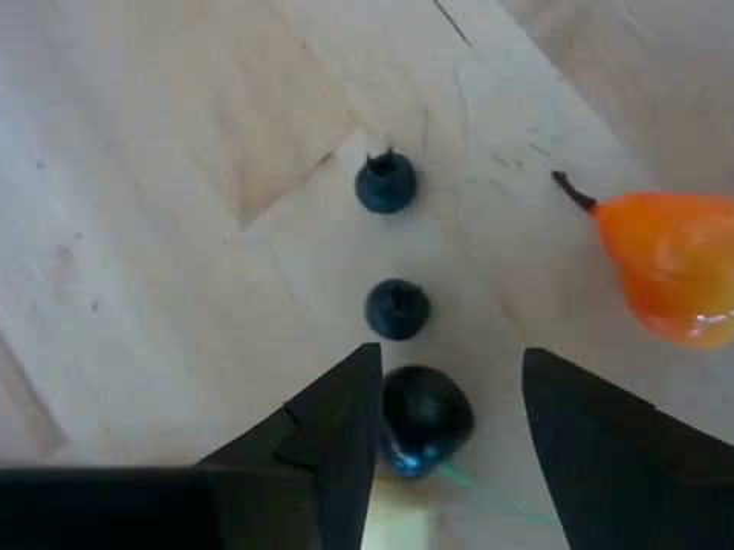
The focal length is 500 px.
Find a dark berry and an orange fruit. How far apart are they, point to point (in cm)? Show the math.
Dark berry: pixel (425, 417), depth: about 11.2 cm
Orange fruit: pixel (691, 265), depth: about 8.9 cm
Difference across the image: about 5.8 cm
Depth difference = 11.2 - 8.9 = 2.3 cm
Straight-line distance = sqrt(difference across the image^2 + depth difference^2) = sqrt(5.8^2 + 2.3^2) = 6.2 cm
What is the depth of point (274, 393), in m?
0.135
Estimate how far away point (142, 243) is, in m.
0.144
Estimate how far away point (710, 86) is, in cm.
11.1
